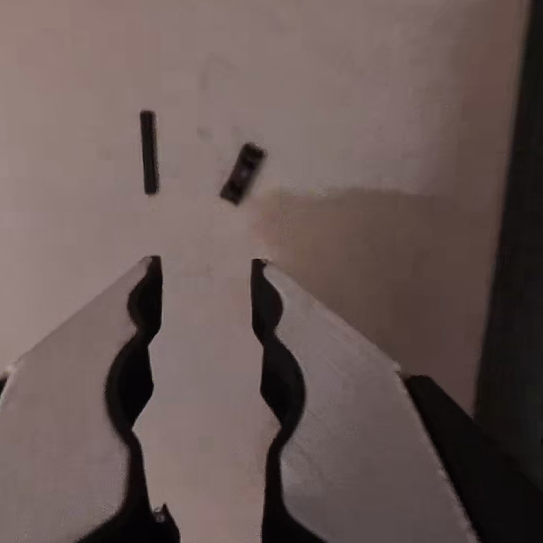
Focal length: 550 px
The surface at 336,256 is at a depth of 242 millimetres.
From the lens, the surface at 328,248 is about 241 millimetres away.
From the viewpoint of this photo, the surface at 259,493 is 256 millimetres away.
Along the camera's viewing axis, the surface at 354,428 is 84 millimetres out.
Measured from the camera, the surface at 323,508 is 71 millimetres away.
